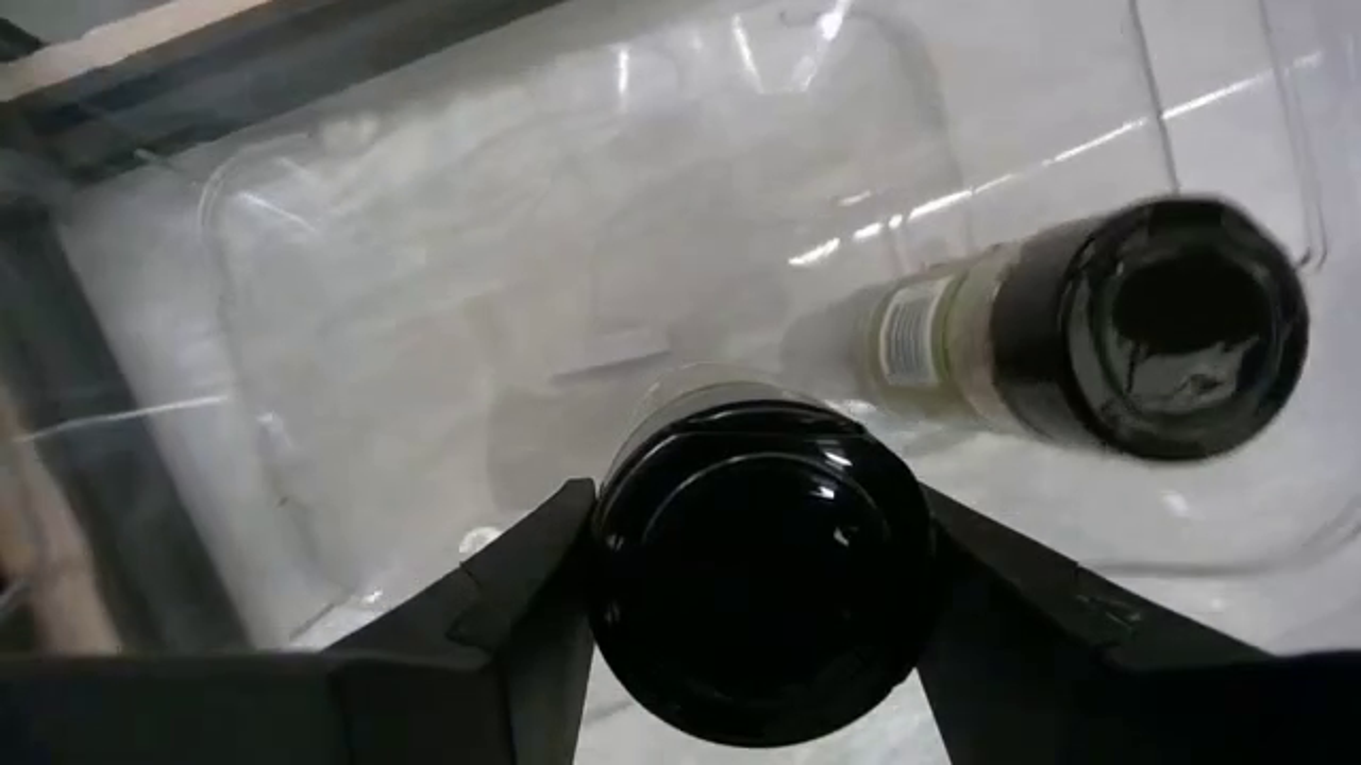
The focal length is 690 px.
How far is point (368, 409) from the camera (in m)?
0.209
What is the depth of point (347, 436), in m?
0.209
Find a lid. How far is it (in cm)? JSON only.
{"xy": [762, 542], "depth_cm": 8.3}
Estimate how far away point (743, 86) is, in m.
0.212
